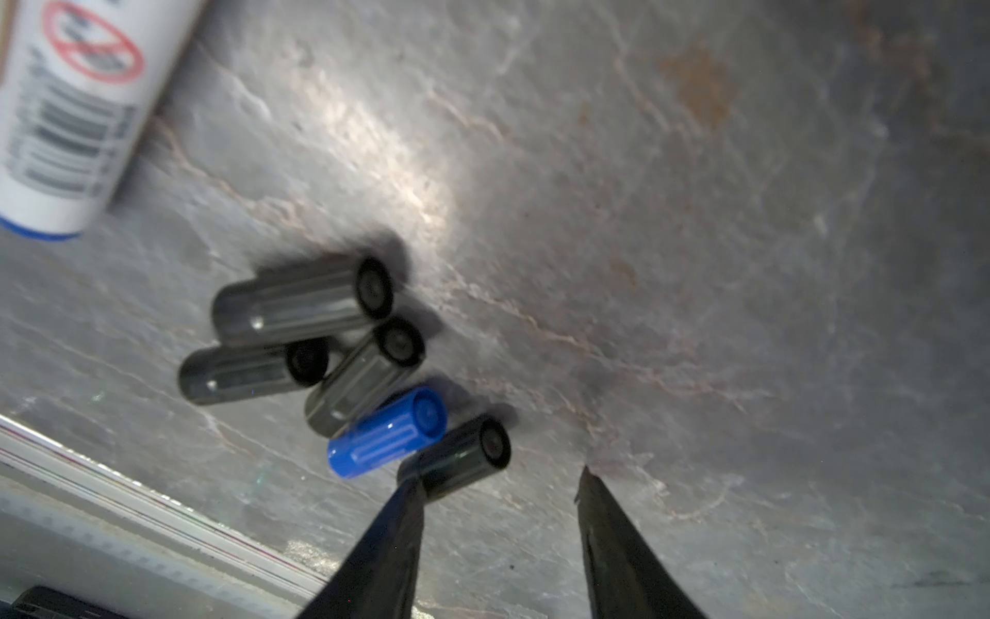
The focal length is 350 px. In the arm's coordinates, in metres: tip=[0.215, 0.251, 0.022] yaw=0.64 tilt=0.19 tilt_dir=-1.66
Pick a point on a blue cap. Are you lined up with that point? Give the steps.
Blue cap: pixel (403, 426)
Going straight down, the gripper lands at: (502, 456)
Error right in the picture ≈ -0.023 m
Error up in the picture ≈ 0.025 m
Picture right, in the arm's axes = (cos(yaw), sin(yaw)) = (cos(0.64), sin(0.64)) = (0.802, 0.597)
Picture up, in the arm's axes = (-sin(yaw), cos(yaw)) = (-0.597, 0.802)
Move = error right * picture right + error up * picture up = -0.023 * (0.802, 0.597) + 0.025 * (-0.597, 0.802) = (-0.033, 0.006) m
New position = tip + move = (0.215, 0.251) + (-0.033, 0.006) = (0.182, 0.257) m
Length of the move = sqrt((-0.033)^2 + 0.006^2) = 0.034 m
Lined up (within 0.02 m)? 0.034 >= 0.02, so no
